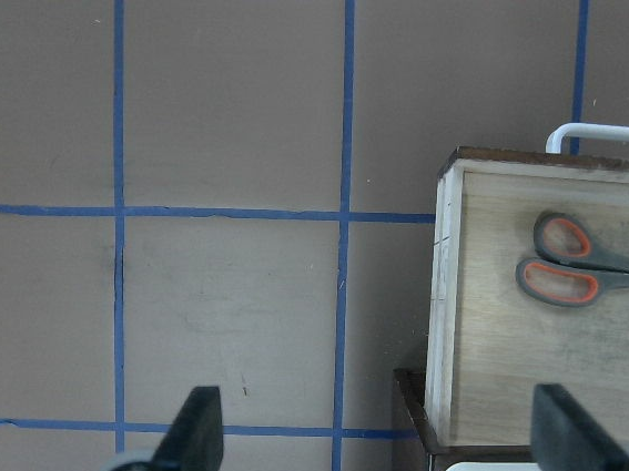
(1) How far is the scissors beyond where the jaws currently end, along the gripper axis? Use mm. Number only.
Solution: 278
(2) Is the scissors located on the left relative to the gripper in this image? Reply YES or NO.
Solution: NO.
